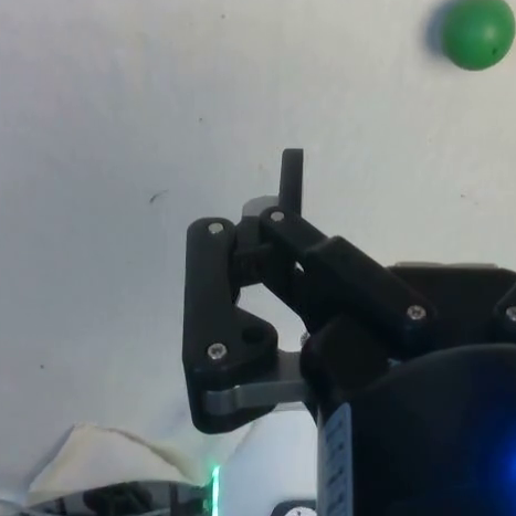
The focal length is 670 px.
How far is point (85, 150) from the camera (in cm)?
45.3
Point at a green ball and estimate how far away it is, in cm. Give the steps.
Pixel: (477, 31)
Opposite edges: (442, 31), (515, 31)
Size in the image = 515 - 442 = 73 px
True size ≈ 4.1 cm
Distance = focal length × true size / size in the image = 670 × 4.1 / 73 = 37.6 cm
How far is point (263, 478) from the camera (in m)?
0.739
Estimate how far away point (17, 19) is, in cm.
39.3
